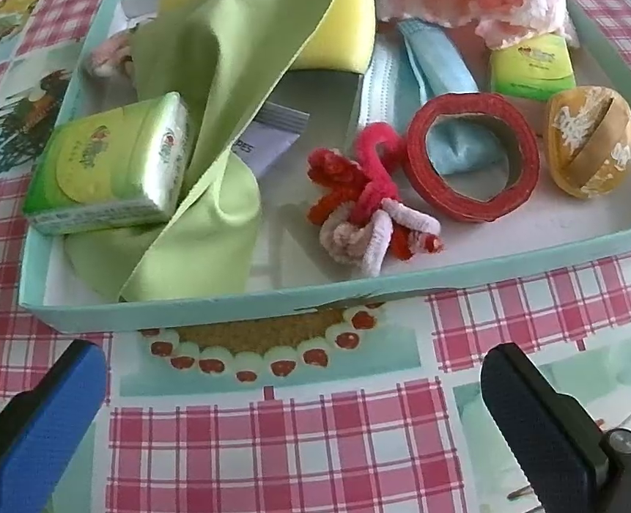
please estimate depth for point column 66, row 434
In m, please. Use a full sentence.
The distance from the camera to point column 66, row 434 is 0.082 m.
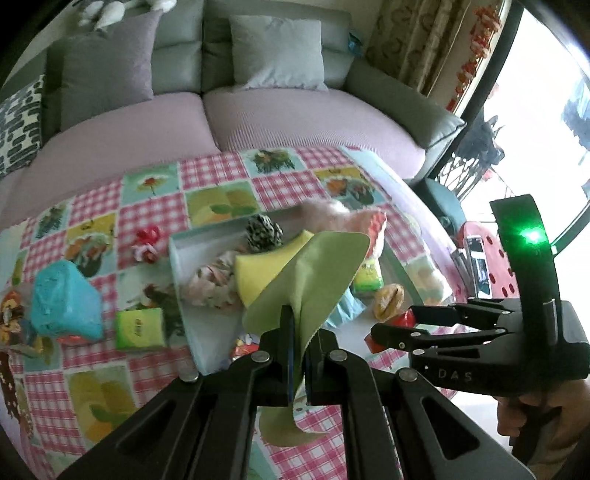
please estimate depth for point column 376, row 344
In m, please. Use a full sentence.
The distance from the camera to point column 376, row 344 is 0.171 m.
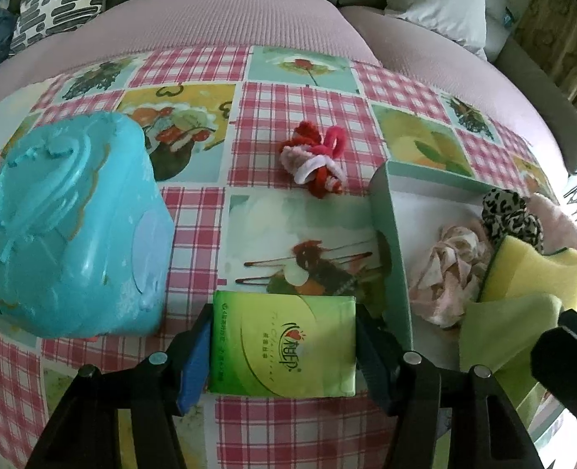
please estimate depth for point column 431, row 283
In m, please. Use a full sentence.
The distance from the camera to point column 431, row 283 is 0.115 m.
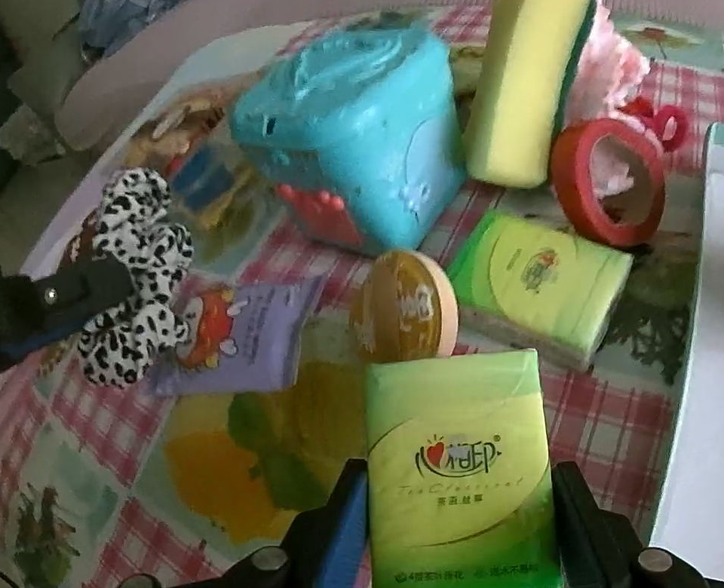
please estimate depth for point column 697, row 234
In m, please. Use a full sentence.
The distance from the camera to point column 697, row 234 is 0.167 m.
